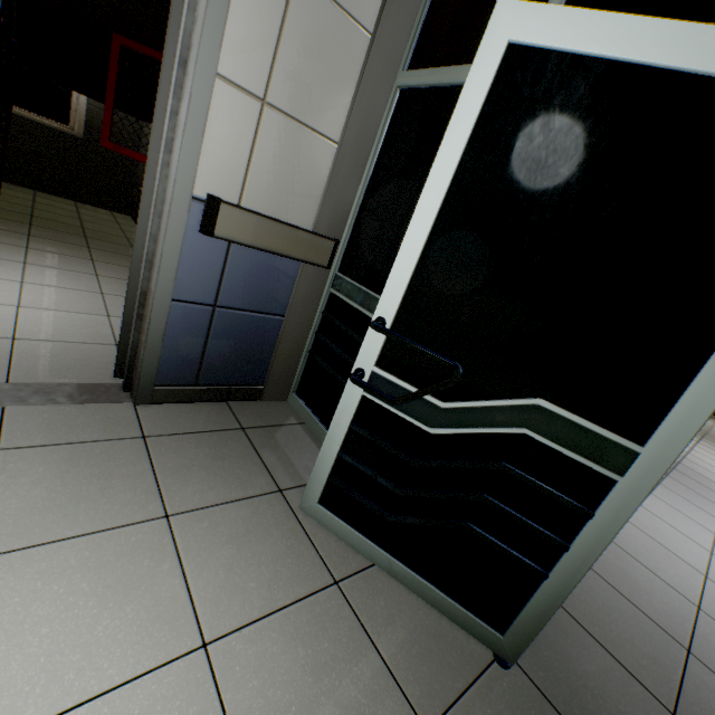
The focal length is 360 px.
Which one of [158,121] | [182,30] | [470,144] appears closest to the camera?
[470,144]

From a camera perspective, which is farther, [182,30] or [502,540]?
[182,30]

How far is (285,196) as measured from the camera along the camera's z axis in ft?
6.17

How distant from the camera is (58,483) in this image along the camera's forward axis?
4.45ft

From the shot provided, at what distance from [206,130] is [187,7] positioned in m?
0.42

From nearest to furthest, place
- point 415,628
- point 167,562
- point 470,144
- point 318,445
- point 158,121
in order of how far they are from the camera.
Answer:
point 470,144 → point 167,562 → point 415,628 → point 158,121 → point 318,445

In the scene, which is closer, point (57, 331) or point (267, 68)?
point (267, 68)

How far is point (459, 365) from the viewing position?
1156 millimetres

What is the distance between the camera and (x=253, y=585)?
127 centimetres

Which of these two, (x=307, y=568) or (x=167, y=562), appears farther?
(x=307, y=568)

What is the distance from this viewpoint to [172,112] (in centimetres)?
153

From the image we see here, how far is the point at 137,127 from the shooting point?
20.0ft

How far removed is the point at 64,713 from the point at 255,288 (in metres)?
1.71

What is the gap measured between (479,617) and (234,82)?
2394mm

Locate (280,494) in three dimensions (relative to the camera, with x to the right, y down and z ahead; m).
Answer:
(-0.37, 0.65, 1.71)

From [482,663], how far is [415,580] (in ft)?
1.12

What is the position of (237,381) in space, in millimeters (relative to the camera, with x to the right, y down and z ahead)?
(-756, 151, 2250)

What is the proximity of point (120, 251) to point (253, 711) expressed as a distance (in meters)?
4.82

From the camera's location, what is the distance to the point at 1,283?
2600mm

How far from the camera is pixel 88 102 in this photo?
18.4 ft

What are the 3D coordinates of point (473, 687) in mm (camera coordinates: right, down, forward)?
(395, 1128, 1222)

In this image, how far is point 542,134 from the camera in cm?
105

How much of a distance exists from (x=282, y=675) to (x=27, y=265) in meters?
3.68
